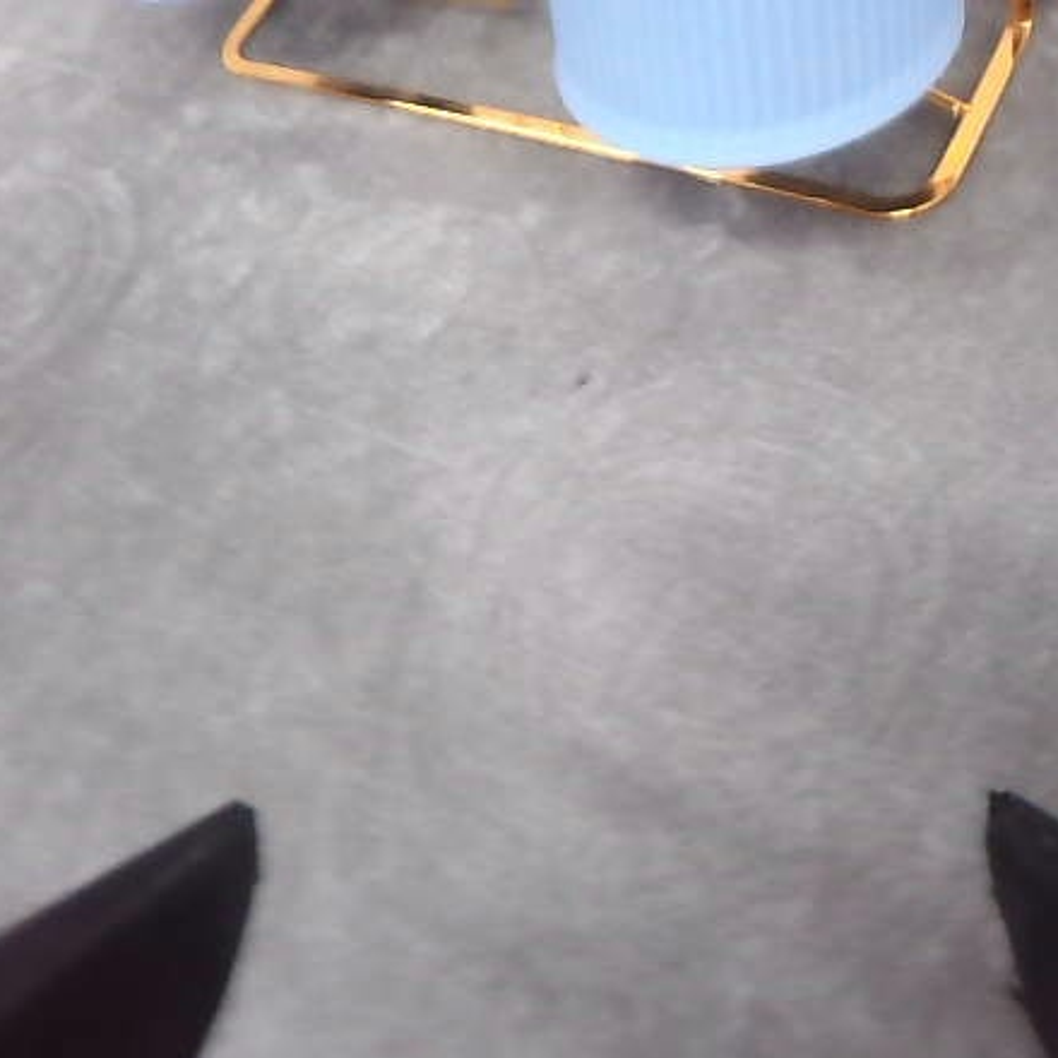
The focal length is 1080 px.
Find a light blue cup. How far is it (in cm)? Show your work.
Pixel: (684, 82)
Edges: (559, 84), (931, 84)
Apparent size = 931 − 559 = 372 px
Actual size ≈ 7.2 cm
Distance from the camera = focal length × actual size ÷ apparent size = 1080 × 7.2 ÷ 372 = 20.9 cm
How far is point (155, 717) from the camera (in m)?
0.23
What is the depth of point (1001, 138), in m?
0.25
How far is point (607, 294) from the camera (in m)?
0.26
